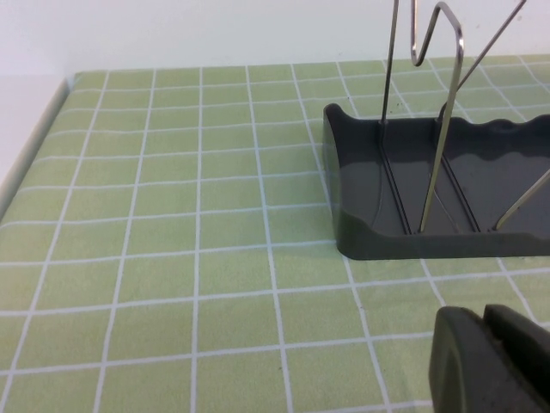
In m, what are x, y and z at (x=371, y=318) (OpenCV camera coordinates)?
(0.061, 0.065, 0.316)

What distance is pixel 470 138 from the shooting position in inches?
18.00

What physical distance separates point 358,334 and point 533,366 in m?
0.225

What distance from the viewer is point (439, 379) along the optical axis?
0.358ft

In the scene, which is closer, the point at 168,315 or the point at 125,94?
the point at 168,315

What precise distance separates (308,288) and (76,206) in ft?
0.643

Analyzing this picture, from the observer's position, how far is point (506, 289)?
33.1 cm

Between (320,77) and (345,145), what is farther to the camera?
(320,77)

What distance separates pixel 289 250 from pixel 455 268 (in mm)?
111

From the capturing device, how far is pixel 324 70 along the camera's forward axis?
57.9 cm

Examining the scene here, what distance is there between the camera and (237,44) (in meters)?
0.574

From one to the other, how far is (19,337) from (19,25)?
37.5 centimetres

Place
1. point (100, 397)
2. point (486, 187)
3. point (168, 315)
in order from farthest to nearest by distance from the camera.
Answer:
point (486, 187), point (168, 315), point (100, 397)

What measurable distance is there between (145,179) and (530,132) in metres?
0.336

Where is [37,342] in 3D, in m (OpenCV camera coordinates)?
(-0.138, 0.076, 0.309)

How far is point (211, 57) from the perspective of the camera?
582 millimetres

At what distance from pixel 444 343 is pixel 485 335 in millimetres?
12

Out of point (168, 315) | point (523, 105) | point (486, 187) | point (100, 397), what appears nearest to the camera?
point (100, 397)

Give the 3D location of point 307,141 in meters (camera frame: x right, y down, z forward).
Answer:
(0.032, -0.064, 0.470)

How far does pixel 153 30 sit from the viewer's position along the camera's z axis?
559mm

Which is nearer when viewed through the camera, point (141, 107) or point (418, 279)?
point (418, 279)

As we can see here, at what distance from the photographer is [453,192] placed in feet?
1.346

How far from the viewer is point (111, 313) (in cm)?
32.4
